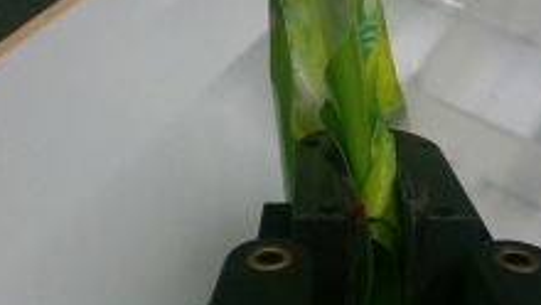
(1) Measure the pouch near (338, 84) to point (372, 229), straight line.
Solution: about 2.6cm
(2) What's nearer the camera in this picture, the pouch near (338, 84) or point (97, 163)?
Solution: the pouch near (338, 84)
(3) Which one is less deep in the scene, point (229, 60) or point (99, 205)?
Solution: point (99, 205)
